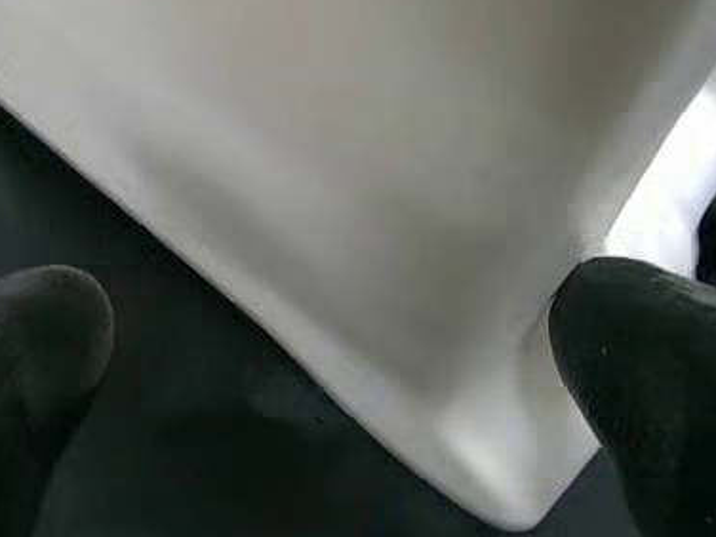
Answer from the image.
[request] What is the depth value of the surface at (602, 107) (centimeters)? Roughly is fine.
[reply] 9 centimeters
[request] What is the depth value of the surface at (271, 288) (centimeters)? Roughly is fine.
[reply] 13 centimeters
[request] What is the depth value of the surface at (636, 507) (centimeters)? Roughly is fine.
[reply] 9 centimeters
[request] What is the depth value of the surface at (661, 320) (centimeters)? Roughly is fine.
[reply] 8 centimeters
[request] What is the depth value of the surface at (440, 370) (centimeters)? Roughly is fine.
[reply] 12 centimeters
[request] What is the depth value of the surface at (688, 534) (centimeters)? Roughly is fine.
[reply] 8 centimeters
